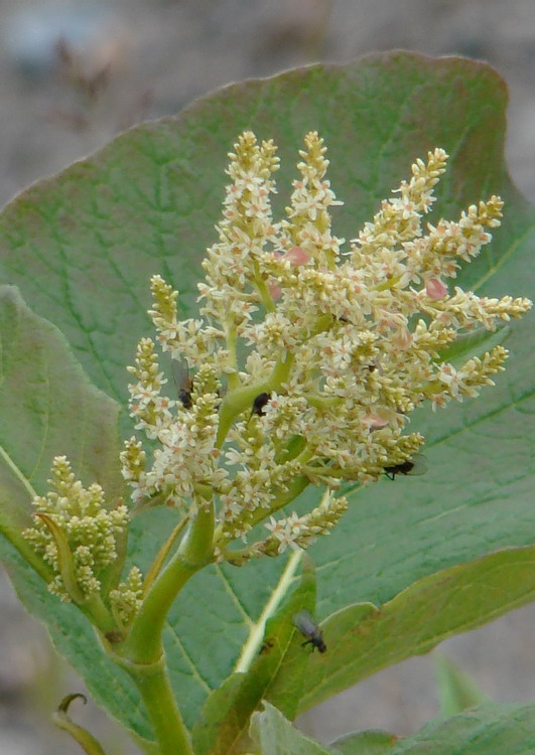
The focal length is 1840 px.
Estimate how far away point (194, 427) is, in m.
0.204
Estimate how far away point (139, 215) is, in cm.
29.3
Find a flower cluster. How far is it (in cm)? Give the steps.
Location: (76, 533)
Edges: (63, 456), (83, 602)
Span in the image = sqrt((83 - 63)^2 + (602 - 456)^2) = 147 px
Actual span: about 1.7 cm
Distance from the camera = focal length * actual span / span in the image = 1840 * 1.7 / 147 = 21.3 cm
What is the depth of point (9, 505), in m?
0.223
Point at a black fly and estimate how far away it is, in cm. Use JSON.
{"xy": [182, 382], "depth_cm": 24.3}
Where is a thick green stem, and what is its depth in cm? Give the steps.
Location: (169, 590)
Edges: (131, 660), (212, 503)
Span in the image = sqrt((212 - 131)^2 + (660 - 503)^2) = 177 px
Actual span: about 2.1 cm
Distance from the camera = focal length * actual span / span in the image = 1840 * 2.1 / 177 = 21.8 cm
